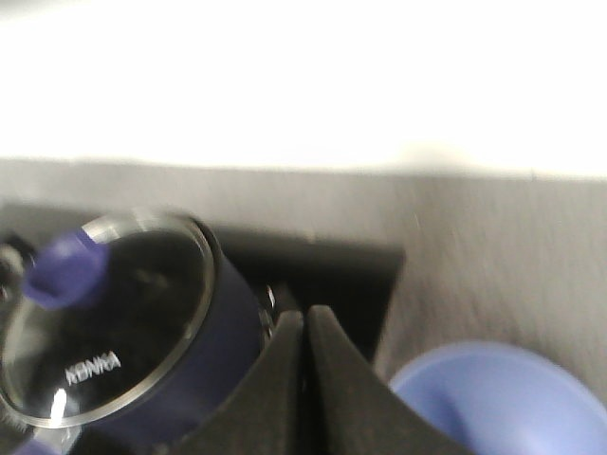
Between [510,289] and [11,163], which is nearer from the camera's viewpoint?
[510,289]

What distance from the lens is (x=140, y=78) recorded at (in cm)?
56.4

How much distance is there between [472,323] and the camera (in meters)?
0.391

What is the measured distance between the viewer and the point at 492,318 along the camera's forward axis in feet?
1.275

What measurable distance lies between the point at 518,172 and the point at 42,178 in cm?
75.2

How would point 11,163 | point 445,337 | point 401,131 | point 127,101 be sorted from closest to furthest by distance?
point 445,337
point 401,131
point 127,101
point 11,163

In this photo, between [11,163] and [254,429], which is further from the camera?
[11,163]

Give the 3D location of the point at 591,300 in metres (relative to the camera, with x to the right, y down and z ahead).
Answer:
(0.224, 0.066, 0.369)

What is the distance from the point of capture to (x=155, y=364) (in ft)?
0.978

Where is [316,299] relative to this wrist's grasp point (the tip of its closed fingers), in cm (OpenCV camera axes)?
(0.8, 4.9, 34.2)

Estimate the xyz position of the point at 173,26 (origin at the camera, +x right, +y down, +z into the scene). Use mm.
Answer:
(-138, -197, 480)

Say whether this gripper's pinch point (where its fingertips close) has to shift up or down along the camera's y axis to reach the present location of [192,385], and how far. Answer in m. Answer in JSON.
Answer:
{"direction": "down", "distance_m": 0.082}

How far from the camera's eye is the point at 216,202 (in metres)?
0.608

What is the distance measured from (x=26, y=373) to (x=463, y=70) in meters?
0.421

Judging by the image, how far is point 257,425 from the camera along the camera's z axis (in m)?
0.067

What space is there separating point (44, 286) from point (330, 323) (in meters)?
0.290

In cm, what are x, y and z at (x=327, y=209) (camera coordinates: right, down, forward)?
(2.3, -1.0, 53.0)

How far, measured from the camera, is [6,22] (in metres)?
0.558

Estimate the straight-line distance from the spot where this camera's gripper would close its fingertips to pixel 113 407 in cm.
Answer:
22.4

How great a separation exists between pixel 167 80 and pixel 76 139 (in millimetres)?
278

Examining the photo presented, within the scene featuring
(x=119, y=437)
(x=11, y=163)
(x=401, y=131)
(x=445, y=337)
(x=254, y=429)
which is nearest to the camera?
(x=254, y=429)

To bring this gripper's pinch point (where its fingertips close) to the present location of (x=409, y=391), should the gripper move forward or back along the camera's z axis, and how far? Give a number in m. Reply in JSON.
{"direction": "forward", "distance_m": 0.202}

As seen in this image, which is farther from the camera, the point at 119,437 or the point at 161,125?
the point at 161,125

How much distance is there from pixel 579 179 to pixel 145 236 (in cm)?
39.4

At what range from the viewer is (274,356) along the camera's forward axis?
8.8 cm

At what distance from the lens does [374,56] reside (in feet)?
1.422

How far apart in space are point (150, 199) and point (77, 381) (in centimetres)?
38.8
